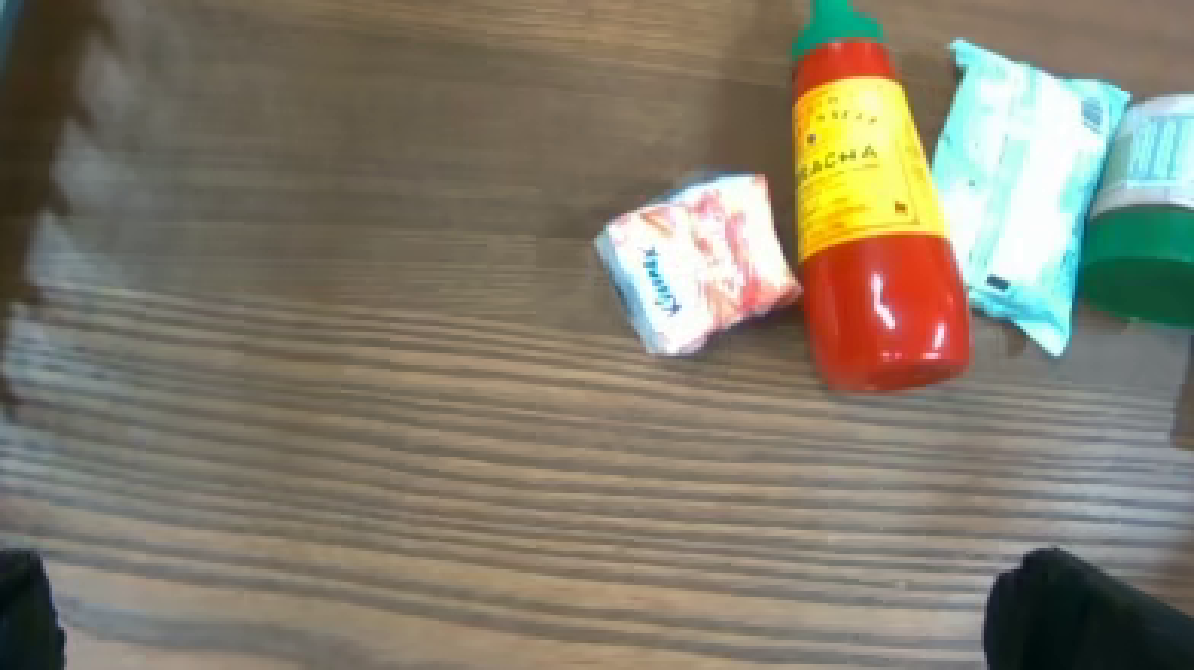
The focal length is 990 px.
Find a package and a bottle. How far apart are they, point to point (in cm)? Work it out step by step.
Package: at (1027, 132), depth ≈ 43.0 cm
Bottle: at (878, 260), depth ≈ 37.0 cm
Difference in the image plane ≈ 10.3 cm
Depth difference = 43.0 − 37.0 = 6.0 cm
Distance = √(difference in the image plane² + depth difference²) = √(10.3² + 6.0²) = 11.9 cm
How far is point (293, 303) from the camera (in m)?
0.381
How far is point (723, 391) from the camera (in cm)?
40.3
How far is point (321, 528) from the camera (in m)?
0.362
